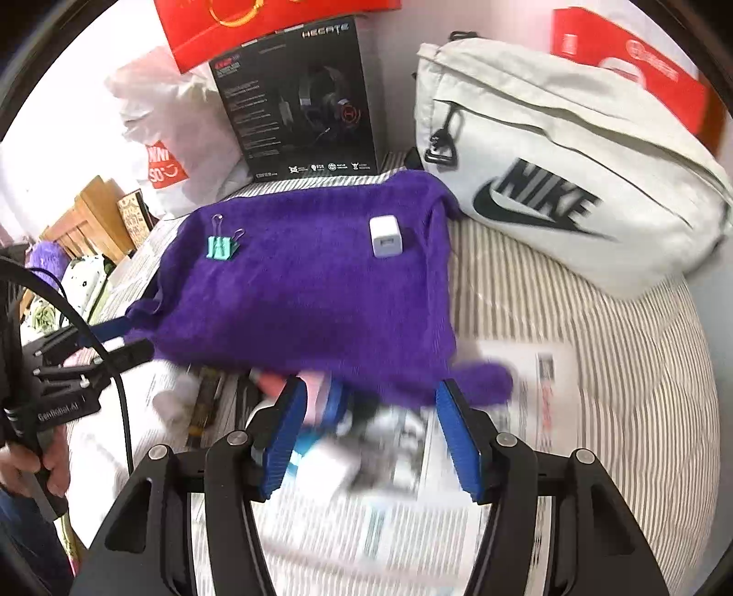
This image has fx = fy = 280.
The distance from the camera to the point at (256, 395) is 20.1 centimetres.
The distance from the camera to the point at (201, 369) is 22.3 centimetres.
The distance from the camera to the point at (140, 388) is 22.6 centimetres.
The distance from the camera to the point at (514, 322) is 21.8 centimetres.
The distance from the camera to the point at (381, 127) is 34.2 centimetres.
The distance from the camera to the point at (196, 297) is 27.6 centimetres.
